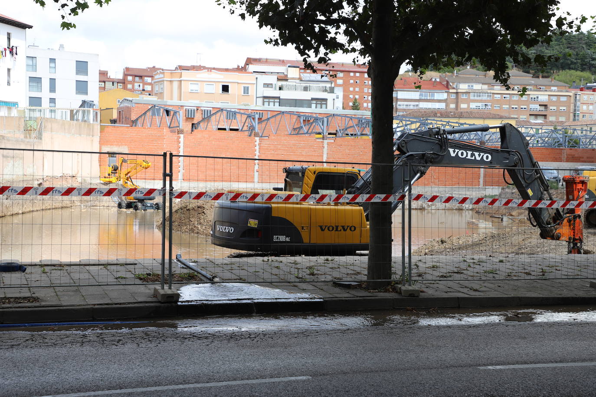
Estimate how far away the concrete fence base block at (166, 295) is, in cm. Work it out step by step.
Opposite edges: (153, 293), (179, 297)
True span ≈ 34.2 cm
Apparent span = √((179 - 153)² + (297 - 293)²) = 26 px
Focal length ≈ 610 px
Distance from the camera = focal length × true span / apparent span = 610 × 34.2 / 26 = 802.4 cm
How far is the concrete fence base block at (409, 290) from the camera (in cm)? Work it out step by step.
Opposite edges: (399, 290), (420, 291)
True span ≈ 31.5 cm
Apparent span = √((420 - 399)² + (291 - 290)²) = 21 px
Distance from the camera = focal length × true span / apparent span = 610 × 31.5 / 21 = 915.0 cm
